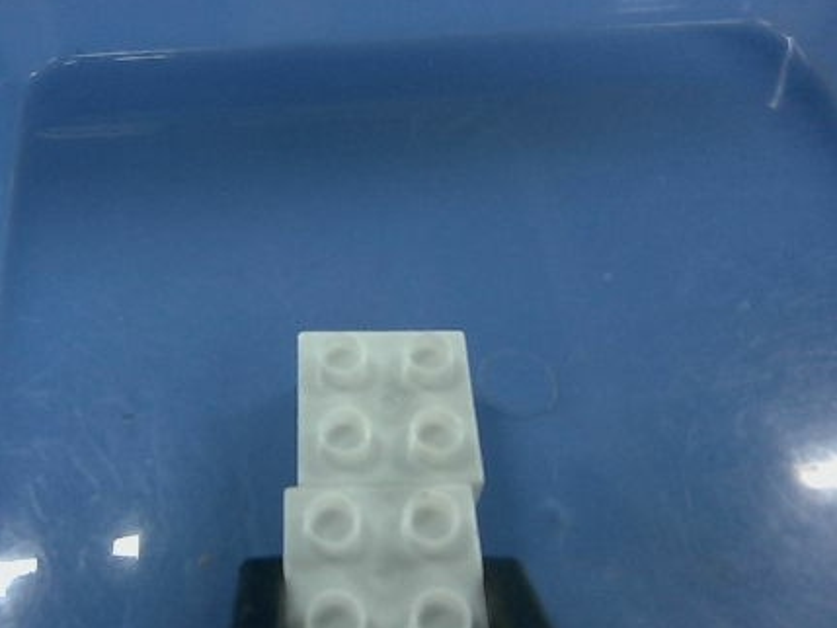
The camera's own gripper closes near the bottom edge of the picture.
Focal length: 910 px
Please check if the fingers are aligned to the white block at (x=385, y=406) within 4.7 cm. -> yes
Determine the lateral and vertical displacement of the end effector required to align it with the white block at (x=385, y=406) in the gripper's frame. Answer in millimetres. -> right by 1 mm, then up by 36 mm
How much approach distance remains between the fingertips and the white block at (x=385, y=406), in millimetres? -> approximately 7 mm
